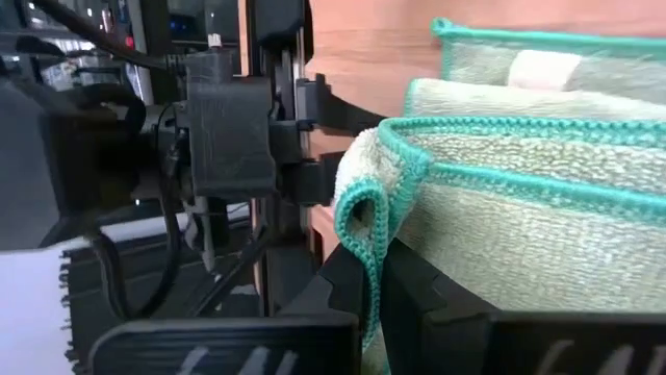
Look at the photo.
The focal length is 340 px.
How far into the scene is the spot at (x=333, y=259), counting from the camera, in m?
0.083 metres from the camera.

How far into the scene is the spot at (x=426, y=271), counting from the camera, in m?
0.076 metres from the camera.

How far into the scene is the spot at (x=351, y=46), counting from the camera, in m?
0.276 metres from the camera.

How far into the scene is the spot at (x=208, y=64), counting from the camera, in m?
0.162 metres from the camera.

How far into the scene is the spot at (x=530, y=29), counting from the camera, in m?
0.150 metres from the camera.

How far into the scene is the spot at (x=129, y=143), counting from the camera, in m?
0.185 metres from the camera.

